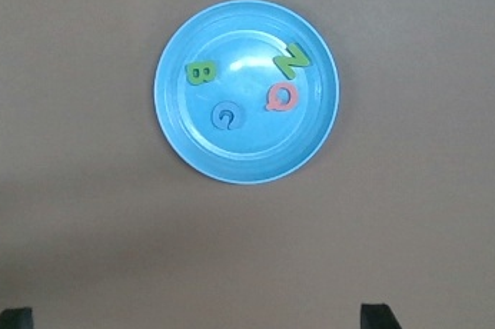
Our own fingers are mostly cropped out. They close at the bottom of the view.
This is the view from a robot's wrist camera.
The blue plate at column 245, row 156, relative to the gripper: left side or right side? Right
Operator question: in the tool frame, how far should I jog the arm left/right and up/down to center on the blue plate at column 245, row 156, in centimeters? Right by 2.8 centimeters and down by 4.0 centimeters
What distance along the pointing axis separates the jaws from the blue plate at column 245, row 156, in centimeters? 44.7 centimeters
